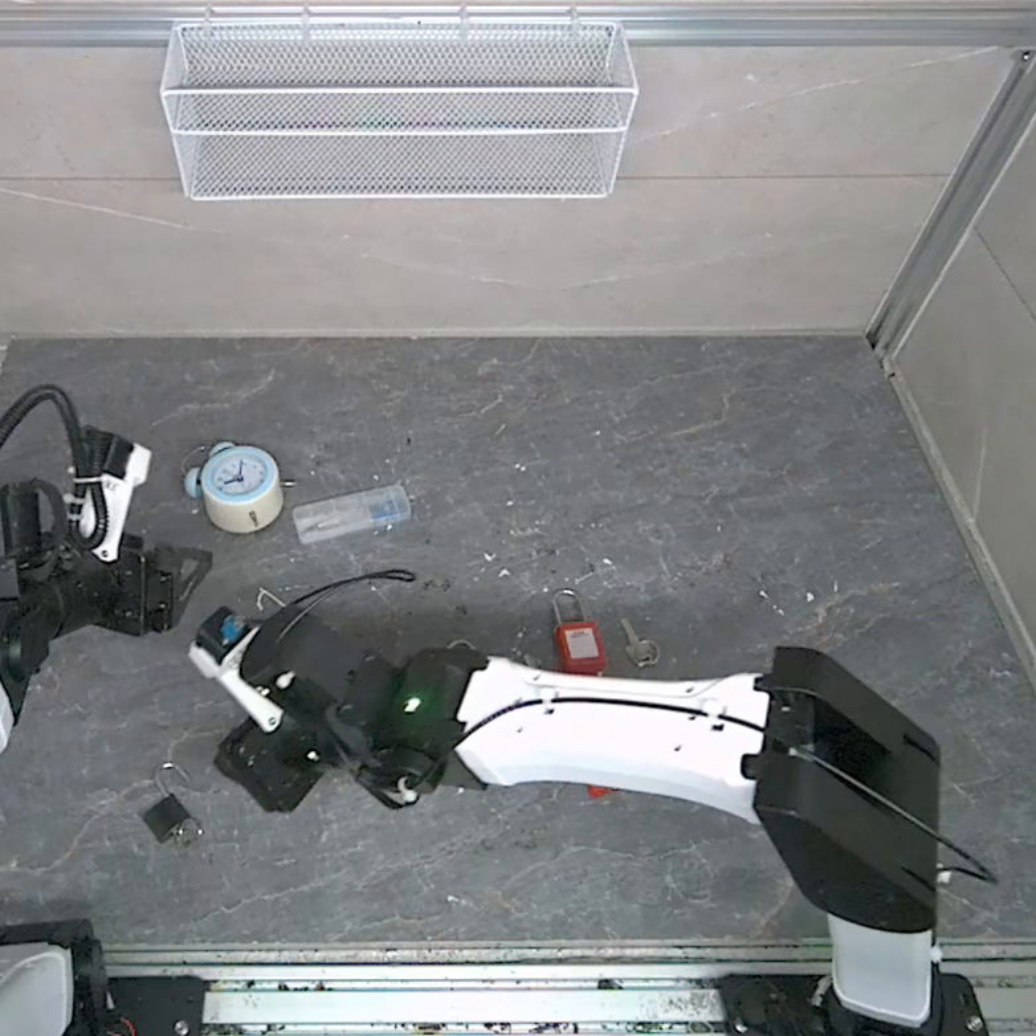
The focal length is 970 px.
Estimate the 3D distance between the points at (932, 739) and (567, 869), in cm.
40.6
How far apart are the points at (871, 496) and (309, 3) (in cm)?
80.5
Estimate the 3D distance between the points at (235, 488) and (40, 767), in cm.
32.8
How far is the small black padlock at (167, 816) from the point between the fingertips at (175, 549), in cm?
24.7
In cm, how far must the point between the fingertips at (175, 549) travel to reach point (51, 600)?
16.5
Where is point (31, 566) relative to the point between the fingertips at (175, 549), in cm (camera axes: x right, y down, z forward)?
-6.3, -1.0, -16.2
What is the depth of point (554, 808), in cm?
86.7
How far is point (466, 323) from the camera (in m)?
1.265
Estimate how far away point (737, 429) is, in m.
1.150
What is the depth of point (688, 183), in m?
1.088
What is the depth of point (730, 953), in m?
0.806
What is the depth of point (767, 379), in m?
1.194
